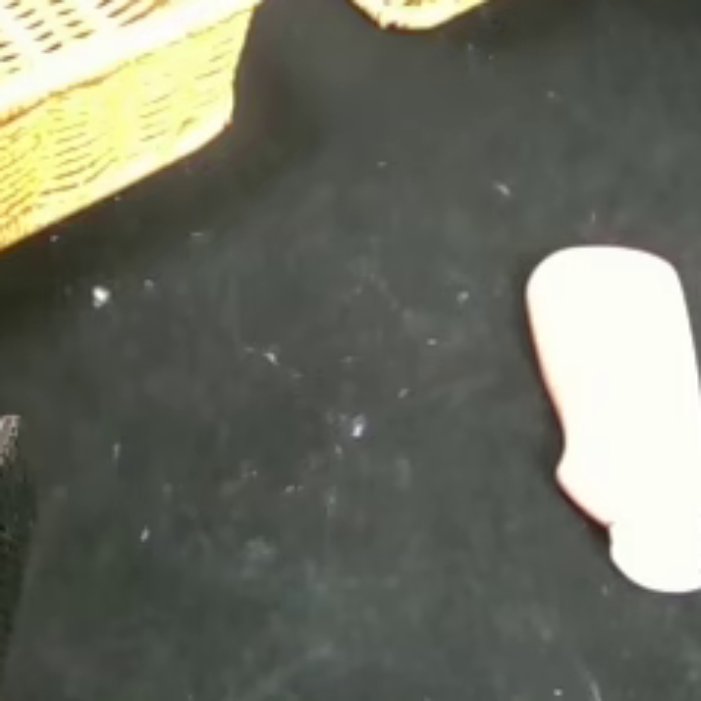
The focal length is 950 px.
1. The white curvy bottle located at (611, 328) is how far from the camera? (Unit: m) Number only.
0.31
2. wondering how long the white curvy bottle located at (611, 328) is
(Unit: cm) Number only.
12
